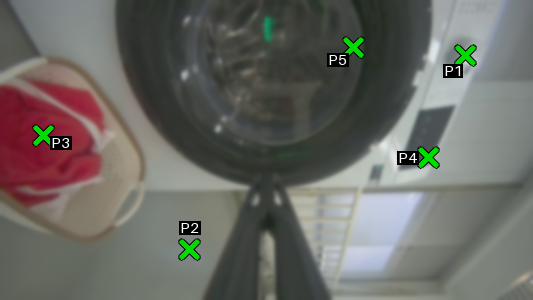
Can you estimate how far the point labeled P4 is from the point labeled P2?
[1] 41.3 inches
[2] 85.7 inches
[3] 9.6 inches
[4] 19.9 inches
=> [1] 41.3 inches
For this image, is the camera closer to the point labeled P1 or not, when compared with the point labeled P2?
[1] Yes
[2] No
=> [1] Yes
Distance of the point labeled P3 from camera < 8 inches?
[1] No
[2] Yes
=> [1] No
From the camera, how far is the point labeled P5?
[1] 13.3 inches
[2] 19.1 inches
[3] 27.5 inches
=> [1] 13.3 inches
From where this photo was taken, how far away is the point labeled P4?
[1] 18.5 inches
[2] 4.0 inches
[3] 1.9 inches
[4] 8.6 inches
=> [1] 18.5 inches
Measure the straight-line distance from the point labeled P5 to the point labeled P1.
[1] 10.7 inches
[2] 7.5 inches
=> [2] 7.5 inches
